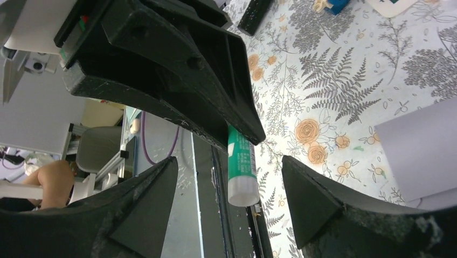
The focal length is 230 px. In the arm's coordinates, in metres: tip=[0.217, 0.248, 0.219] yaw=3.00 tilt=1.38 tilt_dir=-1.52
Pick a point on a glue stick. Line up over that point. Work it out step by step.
Glue stick: at (243, 186)
Where the gripper would land: (237, 162)
Offset right in the image ≈ 0.005 m
Offset up in the image ≈ -0.016 m
Image right, in the arm's axes = (cos(yaw), sin(yaw)) = (cos(3.00), sin(3.00)) = (-0.990, 0.141)
Image up, in the arm's axes = (-sin(yaw), cos(yaw)) = (-0.141, -0.990)
Move = offset right * image right + offset up * image up = 0.005 * (-0.990, 0.141) + (-0.016) * (-0.141, -0.990) = (-0.003, 0.017) m
Target = tip + move = (0.217, 0.248) + (-0.003, 0.017) = (0.214, 0.265) m
Distance to move = sqrt((-0.003)^2 + 0.017^2) = 0.017 m
Lined up already (within 0.02 m)? 0.017 < 0.02, so yes
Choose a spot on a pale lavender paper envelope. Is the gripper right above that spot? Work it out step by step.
Pale lavender paper envelope: at (417, 136)
Where the gripper would land: (237, 162)
Offset right in the image ≈ 0.082 m
Offset up in the image ≈ 0.056 m
Image right, in the arm's axes = (cos(yaw), sin(yaw)) = (cos(3.00), sin(3.00)) = (-0.990, 0.141)
Image up, in the arm's axes = (-sin(yaw), cos(yaw)) = (-0.141, -0.990)
Move = offset right * image right + offset up * image up = 0.082 * (-0.990, 0.141) + 0.056 * (-0.141, -0.990) = (-0.089, -0.044) m
Target = tip + move = (0.217, 0.248) + (-0.089, -0.044) = (0.128, 0.204) m
Distance to move = sqrt((-0.089)^2 + (-0.044)^2) = 0.099 m
Lined up (within 0.02 m)? 0.099 >= 0.02, so no
